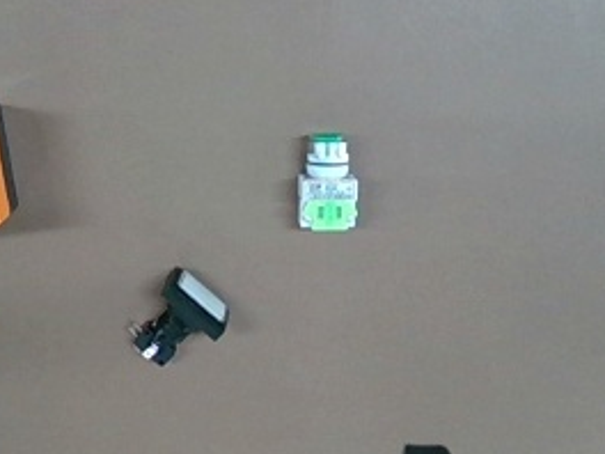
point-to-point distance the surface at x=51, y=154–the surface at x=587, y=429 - 43.2 cm
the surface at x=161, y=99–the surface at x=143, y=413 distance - 22.4 cm
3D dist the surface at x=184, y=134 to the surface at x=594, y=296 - 31.3 cm
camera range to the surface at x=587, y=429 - 68.4 cm
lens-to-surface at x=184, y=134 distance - 60.6 cm
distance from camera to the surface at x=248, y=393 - 64.7 cm
